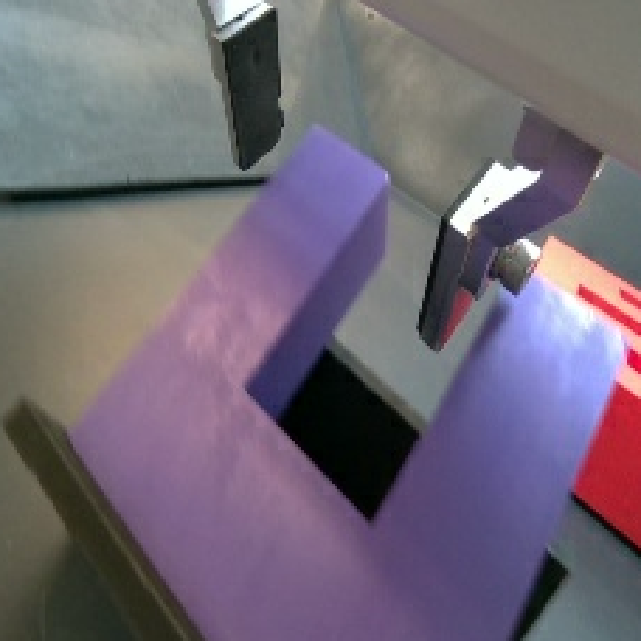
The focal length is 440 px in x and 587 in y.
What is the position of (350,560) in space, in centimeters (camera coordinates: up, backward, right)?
(-3.7, -9.1, 0.6)

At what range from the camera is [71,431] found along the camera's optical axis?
0.108m

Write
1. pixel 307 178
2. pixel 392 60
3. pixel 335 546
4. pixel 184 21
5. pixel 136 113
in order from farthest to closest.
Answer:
pixel 392 60, pixel 184 21, pixel 136 113, pixel 307 178, pixel 335 546

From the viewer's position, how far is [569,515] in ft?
0.720

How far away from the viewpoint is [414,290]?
351 mm

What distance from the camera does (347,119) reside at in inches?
20.91

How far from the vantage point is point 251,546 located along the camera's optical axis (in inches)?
3.69

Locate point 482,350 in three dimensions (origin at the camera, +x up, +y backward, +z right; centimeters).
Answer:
(-0.6, -11.0, 4.0)

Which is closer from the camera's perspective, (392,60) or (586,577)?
(586,577)

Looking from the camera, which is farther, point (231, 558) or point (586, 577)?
point (586, 577)

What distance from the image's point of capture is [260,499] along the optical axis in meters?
0.097

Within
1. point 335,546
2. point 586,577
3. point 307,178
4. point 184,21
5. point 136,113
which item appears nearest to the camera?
point 335,546

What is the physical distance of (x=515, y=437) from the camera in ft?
0.326

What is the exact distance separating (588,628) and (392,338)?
14.8 centimetres

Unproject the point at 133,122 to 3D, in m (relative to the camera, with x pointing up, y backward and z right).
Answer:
(0.098, -0.286, -0.124)

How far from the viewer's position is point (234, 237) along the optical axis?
126mm

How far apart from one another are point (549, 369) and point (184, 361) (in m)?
0.090

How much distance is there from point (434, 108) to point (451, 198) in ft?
0.280

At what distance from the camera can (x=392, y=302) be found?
0.318m

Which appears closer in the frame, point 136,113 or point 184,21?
point 136,113

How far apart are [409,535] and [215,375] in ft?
0.176

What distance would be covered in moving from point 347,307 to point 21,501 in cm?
10.6

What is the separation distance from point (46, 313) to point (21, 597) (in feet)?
0.321
